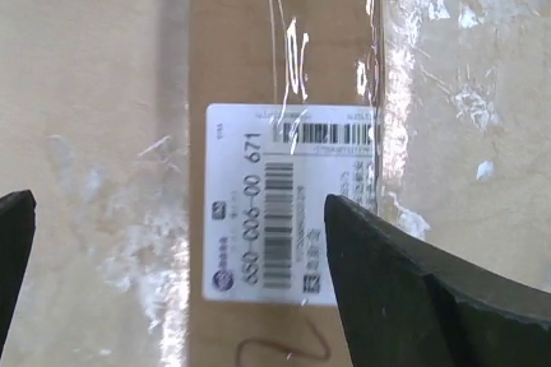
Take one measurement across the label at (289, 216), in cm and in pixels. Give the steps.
True size ≈ 7.5 cm
Opposite edges: (287, 303), (292, 106)
Size in pixels = sqrt((292 - 287)^2 + (303 - 106)^2) = 197 px
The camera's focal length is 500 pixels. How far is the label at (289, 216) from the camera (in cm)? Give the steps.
Depth = focal length * true size / size in pixels = 500 * 7.5 / 197 = 19.0 cm
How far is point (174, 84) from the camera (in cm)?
26.5
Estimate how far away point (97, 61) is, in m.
0.269
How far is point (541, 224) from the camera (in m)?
0.247
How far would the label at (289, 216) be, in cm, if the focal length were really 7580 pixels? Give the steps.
Depth = focal length * true size / size in pixels = 7580 * 7.5 / 197 = 288.6 cm
